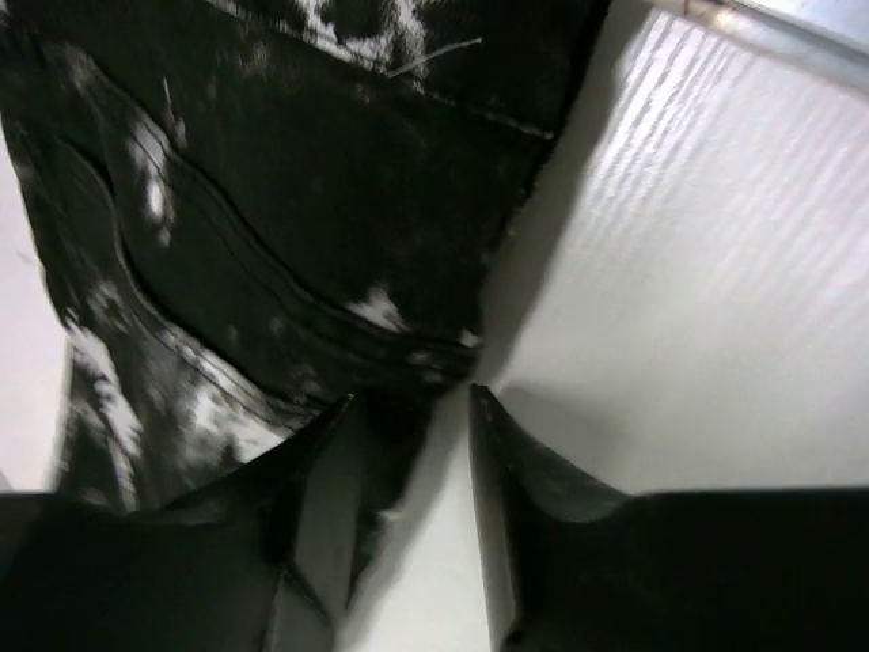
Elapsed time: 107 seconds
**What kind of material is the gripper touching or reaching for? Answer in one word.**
Fabric

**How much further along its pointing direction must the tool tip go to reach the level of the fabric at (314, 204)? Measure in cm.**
approx. 1.9 cm

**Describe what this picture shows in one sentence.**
A dark gripper with two fingers is at the edge of a black and white patterned piece of cloth with visible seams, lying on a pale surface.

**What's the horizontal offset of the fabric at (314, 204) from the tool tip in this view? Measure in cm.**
2.2 cm to the left

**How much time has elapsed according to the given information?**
The elapsed time is 107 seconds.

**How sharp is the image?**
The image is rather soft and blurry, especially around the gripper fingers.

